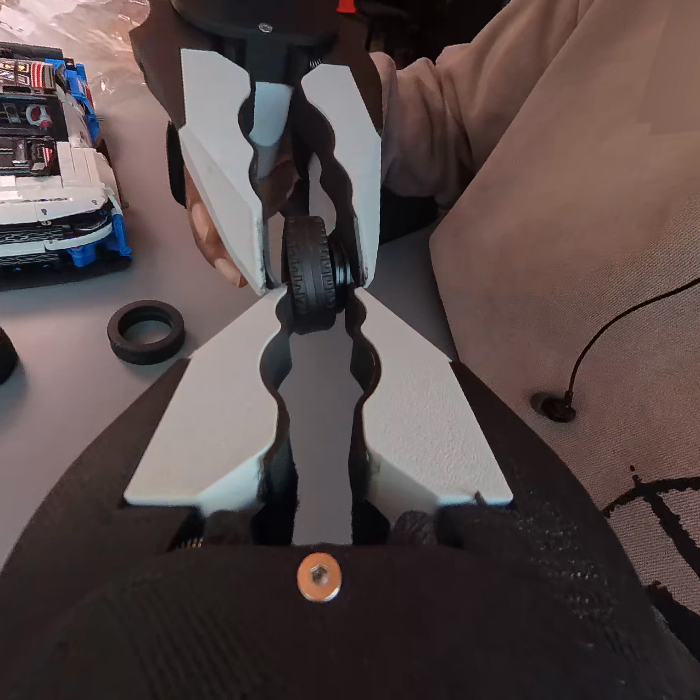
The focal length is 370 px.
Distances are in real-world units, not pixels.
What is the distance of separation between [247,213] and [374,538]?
16.6 cm

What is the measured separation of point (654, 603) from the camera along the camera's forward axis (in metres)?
0.171

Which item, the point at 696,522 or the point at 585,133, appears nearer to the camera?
the point at 696,522

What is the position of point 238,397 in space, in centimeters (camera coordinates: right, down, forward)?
(-2.6, 1.0, 8.3)

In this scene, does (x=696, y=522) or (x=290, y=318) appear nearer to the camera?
(x=290, y=318)

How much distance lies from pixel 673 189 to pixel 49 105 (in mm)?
389

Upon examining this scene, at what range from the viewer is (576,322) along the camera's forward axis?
0.205 meters

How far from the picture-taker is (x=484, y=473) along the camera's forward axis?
0.072m

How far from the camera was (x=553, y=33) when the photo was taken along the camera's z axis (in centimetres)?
26.5

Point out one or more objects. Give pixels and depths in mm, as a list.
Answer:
- small black wheel (308, 274): 121 mm

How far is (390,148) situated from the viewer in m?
0.314

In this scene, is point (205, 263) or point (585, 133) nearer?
point (585, 133)

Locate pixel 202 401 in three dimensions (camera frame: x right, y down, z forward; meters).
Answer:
(-0.034, 0.011, 0.081)

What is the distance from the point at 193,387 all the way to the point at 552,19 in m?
0.358

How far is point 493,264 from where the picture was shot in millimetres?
262

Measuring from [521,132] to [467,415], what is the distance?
0.259 metres

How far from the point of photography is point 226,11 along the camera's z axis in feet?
0.448

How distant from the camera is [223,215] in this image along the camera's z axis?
4.59 inches
